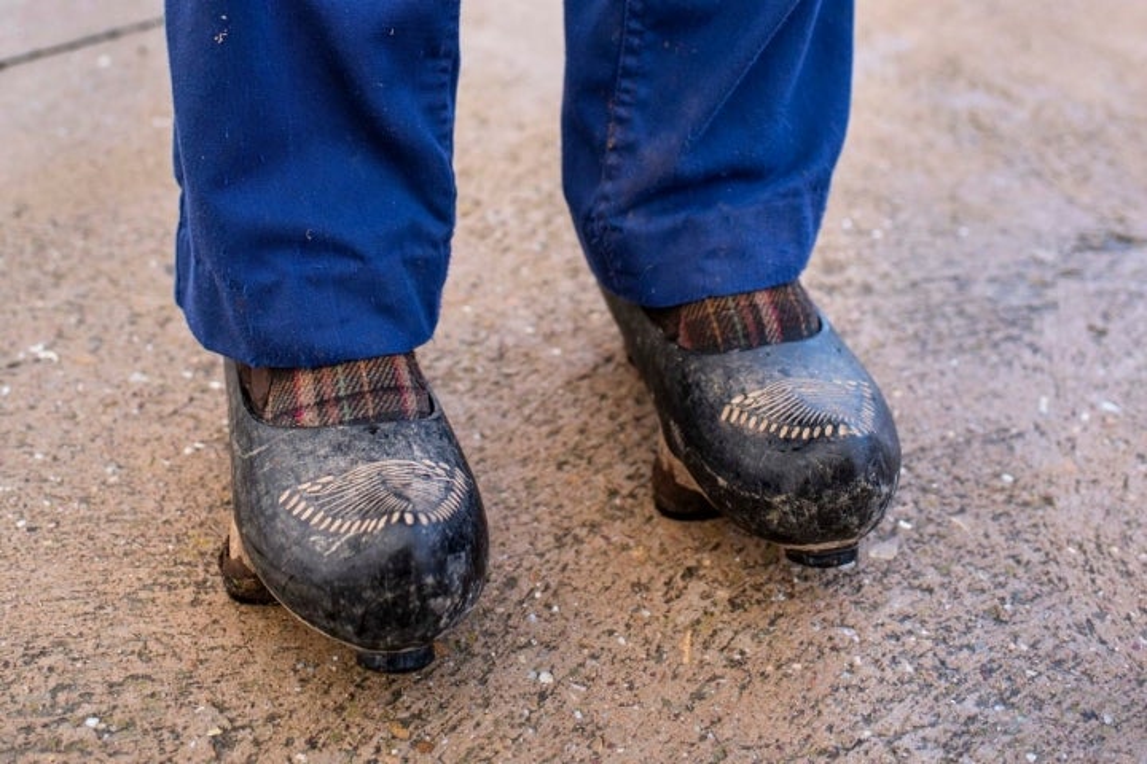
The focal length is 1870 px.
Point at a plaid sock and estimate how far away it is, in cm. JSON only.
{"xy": [340, 392], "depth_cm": 84.0}
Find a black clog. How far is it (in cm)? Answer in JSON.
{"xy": [357, 530], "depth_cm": 78.2}
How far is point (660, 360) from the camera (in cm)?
93.0
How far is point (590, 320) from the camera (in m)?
1.119
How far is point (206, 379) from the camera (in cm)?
103.7
